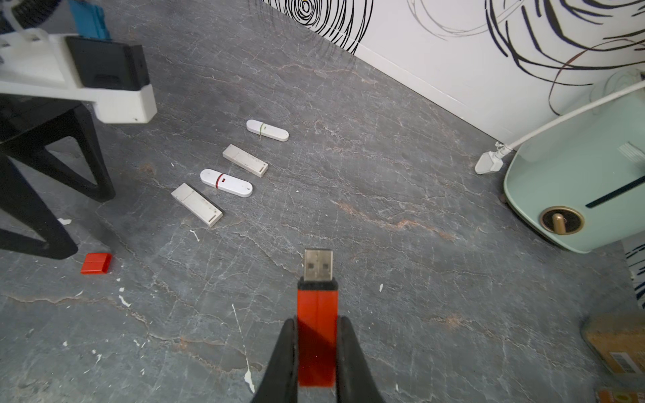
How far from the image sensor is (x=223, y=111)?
0.33 m

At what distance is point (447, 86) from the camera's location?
0.47 meters

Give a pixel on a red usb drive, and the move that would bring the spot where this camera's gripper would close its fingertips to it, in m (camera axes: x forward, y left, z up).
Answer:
[316,307], offset (-0.005, 0.000, 0.011)

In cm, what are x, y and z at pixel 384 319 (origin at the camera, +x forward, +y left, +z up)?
(23.5, -7.1, -11.6)

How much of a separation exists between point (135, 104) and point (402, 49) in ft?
1.65

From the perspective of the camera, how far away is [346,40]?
51.4cm

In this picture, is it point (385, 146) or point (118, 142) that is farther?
point (385, 146)

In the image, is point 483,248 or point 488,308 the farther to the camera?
point 483,248

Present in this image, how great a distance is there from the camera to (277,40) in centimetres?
44.5

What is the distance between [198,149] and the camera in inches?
11.25

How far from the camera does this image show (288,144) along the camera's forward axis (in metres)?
0.32

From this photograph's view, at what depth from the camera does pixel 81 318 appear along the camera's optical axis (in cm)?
18.4

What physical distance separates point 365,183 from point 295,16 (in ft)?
1.50

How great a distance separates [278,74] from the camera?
394mm

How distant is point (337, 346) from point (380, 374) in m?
0.18

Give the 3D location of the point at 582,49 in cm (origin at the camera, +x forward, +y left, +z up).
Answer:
(35.8, -42.4, 22.4)

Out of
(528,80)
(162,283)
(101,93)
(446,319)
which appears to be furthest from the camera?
(528,80)

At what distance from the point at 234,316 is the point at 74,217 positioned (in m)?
0.18
